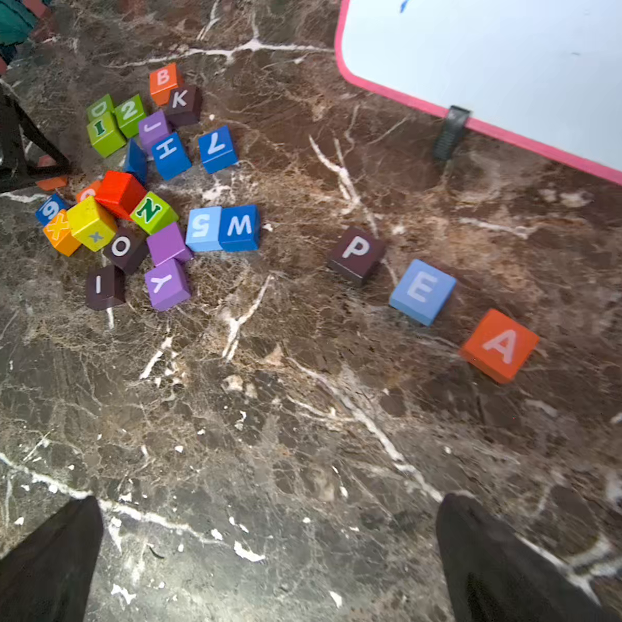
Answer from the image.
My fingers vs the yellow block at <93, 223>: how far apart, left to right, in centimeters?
Left: 15.1 cm
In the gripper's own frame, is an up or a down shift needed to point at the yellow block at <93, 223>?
Up
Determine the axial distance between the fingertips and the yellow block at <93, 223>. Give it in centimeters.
24.5 cm
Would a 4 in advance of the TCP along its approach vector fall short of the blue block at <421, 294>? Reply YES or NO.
YES
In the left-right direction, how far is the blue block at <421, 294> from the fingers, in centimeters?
Right: 10.1 cm
